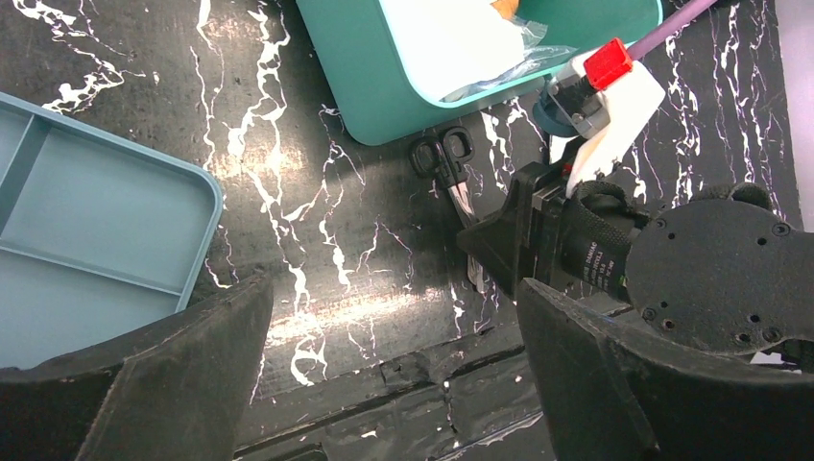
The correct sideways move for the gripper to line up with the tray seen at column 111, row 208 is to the left.
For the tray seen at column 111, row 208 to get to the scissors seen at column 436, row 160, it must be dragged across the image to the right.
